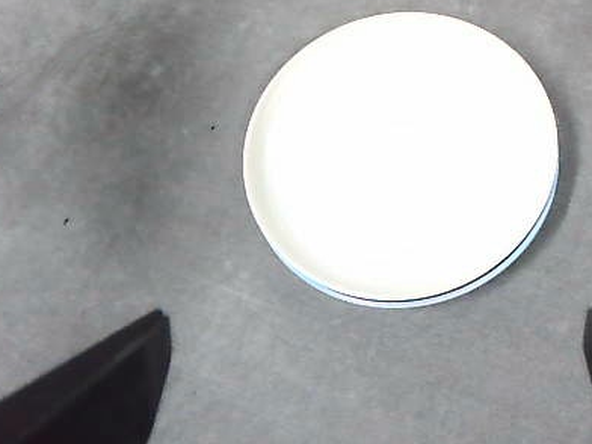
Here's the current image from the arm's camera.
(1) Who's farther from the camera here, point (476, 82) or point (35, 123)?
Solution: Point (35, 123)
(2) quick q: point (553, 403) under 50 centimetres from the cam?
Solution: Yes
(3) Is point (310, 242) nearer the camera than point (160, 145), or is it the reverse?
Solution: Point (310, 242)
